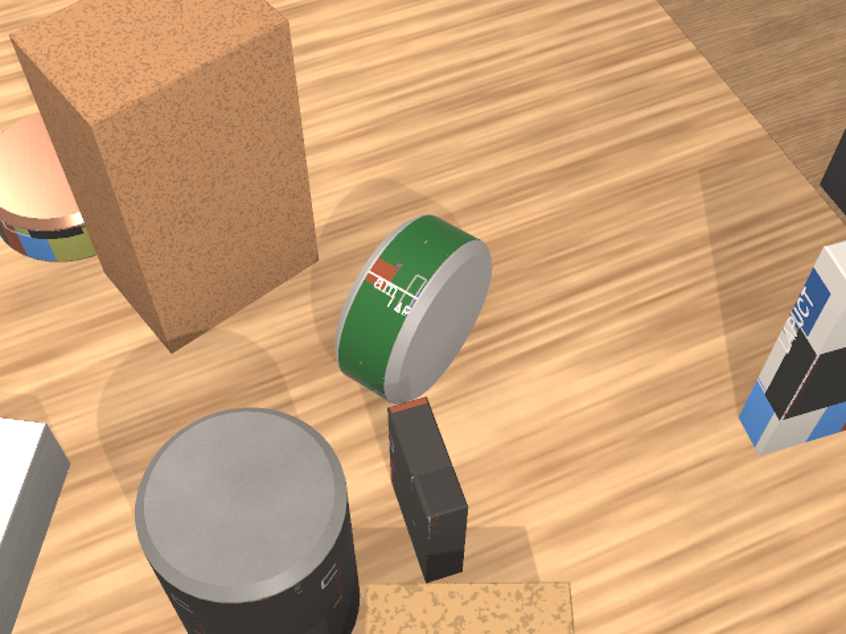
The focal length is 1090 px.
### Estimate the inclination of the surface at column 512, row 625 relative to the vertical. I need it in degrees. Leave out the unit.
90

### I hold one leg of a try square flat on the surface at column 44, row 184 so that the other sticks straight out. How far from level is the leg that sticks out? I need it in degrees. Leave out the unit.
90

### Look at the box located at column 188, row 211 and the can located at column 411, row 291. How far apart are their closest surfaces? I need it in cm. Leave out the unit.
6

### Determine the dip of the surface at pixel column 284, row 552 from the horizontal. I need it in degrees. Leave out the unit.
0

